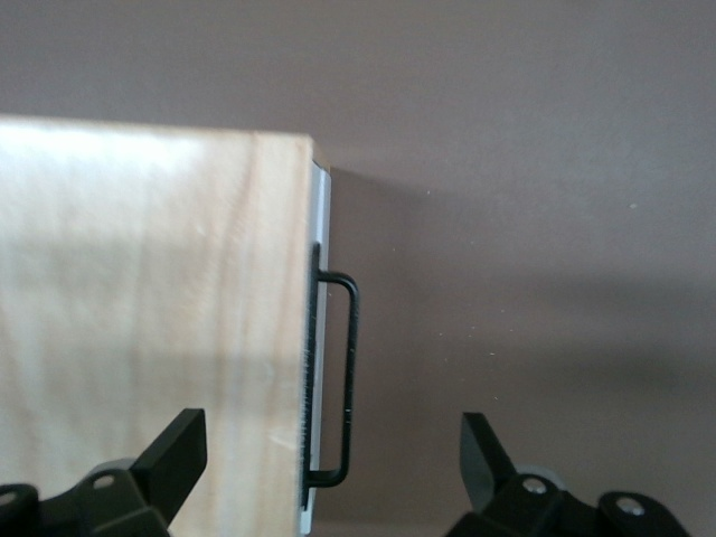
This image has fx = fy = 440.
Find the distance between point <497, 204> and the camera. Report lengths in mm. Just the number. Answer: 461
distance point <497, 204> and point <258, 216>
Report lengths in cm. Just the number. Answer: 29.7
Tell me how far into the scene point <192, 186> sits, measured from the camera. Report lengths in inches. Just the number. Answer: 9.6
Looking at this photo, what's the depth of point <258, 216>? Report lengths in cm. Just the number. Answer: 24.8
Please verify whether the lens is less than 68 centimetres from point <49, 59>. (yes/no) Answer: yes
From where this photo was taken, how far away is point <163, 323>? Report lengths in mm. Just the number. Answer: 256
